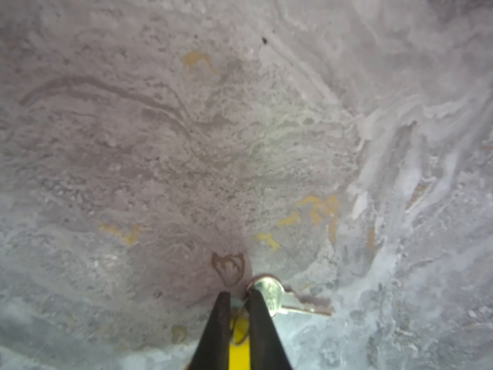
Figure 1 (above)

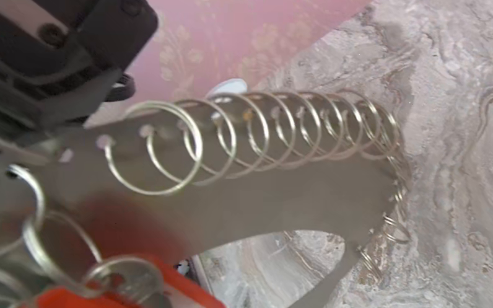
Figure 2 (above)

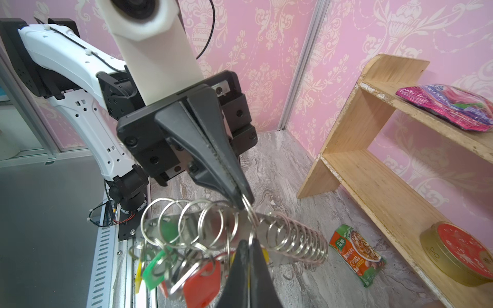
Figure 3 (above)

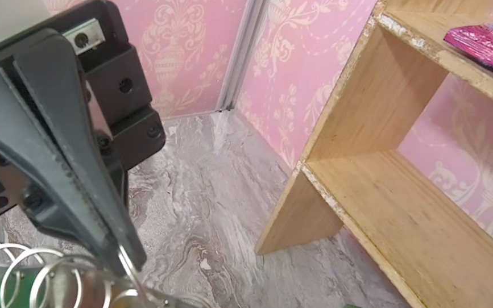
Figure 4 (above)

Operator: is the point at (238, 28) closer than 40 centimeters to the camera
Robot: Nope.
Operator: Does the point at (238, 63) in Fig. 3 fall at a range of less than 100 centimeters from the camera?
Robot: Yep.
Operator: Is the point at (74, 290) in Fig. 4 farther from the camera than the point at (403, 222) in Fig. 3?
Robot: Nope.
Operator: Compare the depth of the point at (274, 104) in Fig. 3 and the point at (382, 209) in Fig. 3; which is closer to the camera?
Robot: point at (382, 209) in Fig. 3
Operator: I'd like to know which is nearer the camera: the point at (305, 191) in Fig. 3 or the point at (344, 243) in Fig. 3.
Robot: point at (344, 243) in Fig. 3
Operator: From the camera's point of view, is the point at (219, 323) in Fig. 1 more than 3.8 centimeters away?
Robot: Yep.
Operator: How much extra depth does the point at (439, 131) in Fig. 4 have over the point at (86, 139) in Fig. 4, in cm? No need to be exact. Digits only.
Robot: 59
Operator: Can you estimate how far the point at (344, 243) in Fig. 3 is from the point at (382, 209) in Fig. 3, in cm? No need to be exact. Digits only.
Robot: 20
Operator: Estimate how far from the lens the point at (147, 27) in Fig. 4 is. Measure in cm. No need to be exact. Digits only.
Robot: 82
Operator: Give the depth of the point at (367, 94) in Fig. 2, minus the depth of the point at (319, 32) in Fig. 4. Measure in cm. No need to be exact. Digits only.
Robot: -29
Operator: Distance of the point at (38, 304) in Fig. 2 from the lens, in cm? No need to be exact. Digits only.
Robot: 11
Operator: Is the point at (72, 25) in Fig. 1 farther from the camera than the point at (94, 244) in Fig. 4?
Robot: Nope.
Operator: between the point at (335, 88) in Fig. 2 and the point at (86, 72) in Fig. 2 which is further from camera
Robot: point at (335, 88) in Fig. 2
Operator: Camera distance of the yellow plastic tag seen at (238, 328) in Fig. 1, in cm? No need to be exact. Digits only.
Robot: 10
